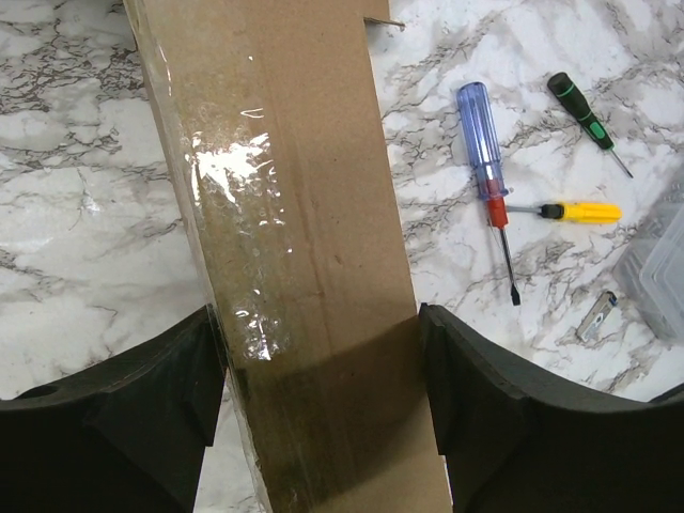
Question: Is distance camera to the surface at <61, 67> smaller than 11 cm? Yes or no?
Answer: no

Question: Guess how far the surface at <247, 415> is from the lens. Reply in plain English.
Answer: That's 11.9 cm.

Question: What's the distance from my viewpoint to the surface at <281, 475>? Reply in plain English.
Answer: Estimated at 12.3 cm.

Question: Say the depth of the surface at <260, 261>. Reply in plain English.
Answer: Its depth is about 11.7 cm.

Question: Find the depth of the surface at <548, 164>. Reply in plain English.
Answer: The depth is 39.5 cm.

Question: If you stretched a string from the surface at <247, 415> straight to the surface at <258, 376>, how long would it be? Reply in plain English.
Answer: approx 1.2 cm

Question: Tell which is farther away: the surface at <258, 376> or the surface at <615, 154>. Reply in plain English.
Answer: The farther one is the surface at <615, 154>.

